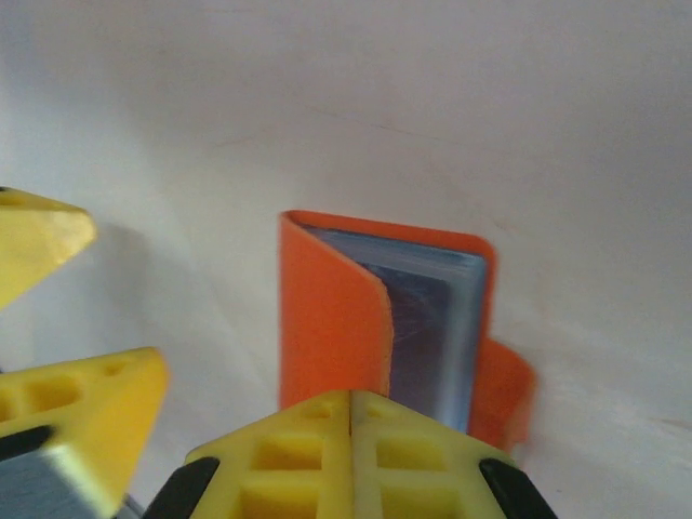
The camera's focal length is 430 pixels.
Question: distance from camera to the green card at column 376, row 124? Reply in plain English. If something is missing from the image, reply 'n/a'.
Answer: n/a

Question: what is distance of the spot at column 138, row 79 to the camera
Reply in plain English.
Answer: 18.3 centimeters.

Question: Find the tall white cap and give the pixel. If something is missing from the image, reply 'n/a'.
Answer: n/a

